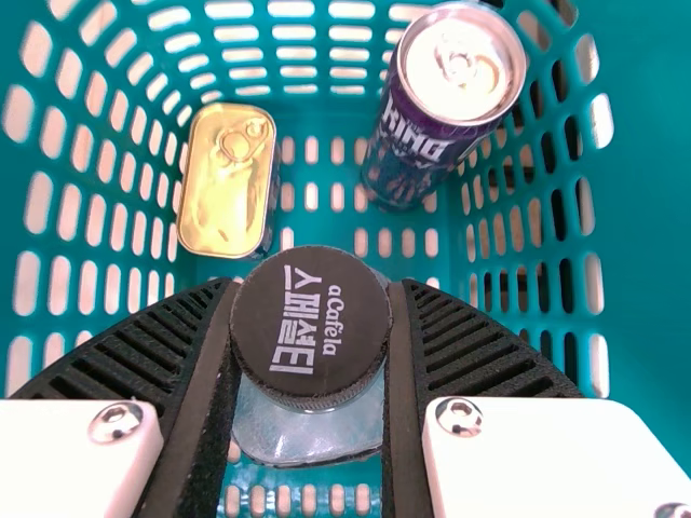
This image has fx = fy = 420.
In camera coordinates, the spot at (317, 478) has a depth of 28.5 centimeters.
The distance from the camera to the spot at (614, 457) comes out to 6.0 centimeters.
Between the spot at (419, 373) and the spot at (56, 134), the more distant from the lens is the spot at (56, 134).
